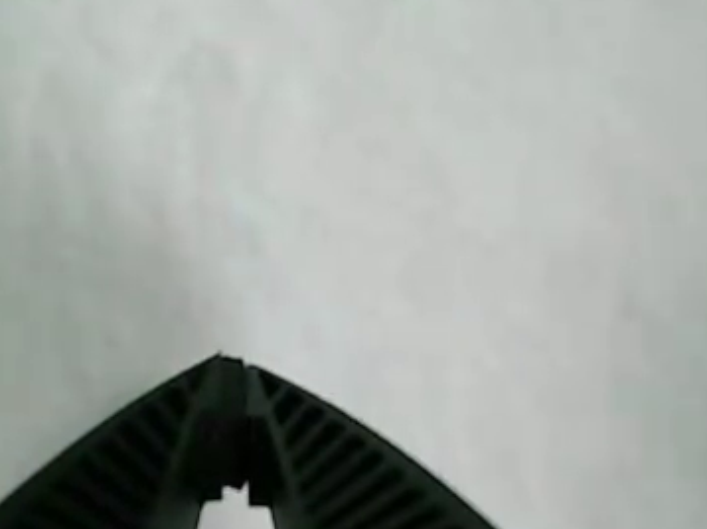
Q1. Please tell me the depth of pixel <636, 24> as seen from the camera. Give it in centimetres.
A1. around 13.9 cm

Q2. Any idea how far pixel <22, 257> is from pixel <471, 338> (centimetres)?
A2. around 7.4 cm

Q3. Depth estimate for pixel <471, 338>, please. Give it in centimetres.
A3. around 14.7 cm

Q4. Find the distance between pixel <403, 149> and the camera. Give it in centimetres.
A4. around 14.1 cm

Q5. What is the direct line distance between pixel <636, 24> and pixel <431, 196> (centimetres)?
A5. around 4.0 cm

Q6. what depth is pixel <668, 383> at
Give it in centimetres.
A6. around 15.0 cm

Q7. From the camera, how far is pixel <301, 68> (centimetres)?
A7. around 13.8 cm

